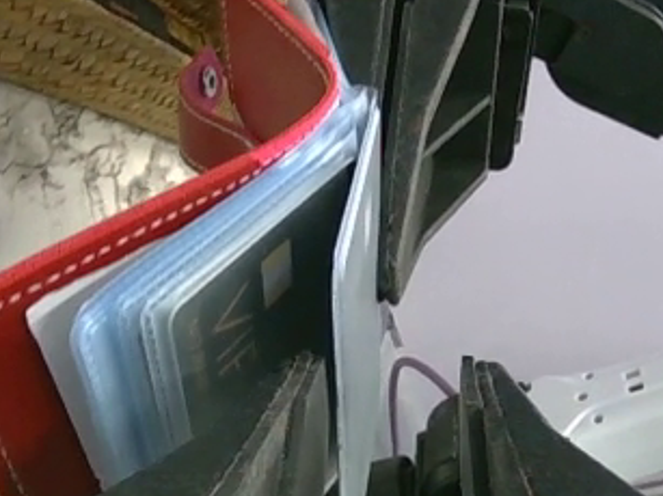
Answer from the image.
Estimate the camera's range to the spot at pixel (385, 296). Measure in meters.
Around 0.192 meters
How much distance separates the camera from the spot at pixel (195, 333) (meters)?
Around 0.132 meters
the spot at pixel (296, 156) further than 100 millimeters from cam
Yes
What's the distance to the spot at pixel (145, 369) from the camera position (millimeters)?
Around 128 millimeters
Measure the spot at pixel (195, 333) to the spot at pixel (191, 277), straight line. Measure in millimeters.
Around 9 millimeters
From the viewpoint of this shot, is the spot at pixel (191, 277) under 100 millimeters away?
No
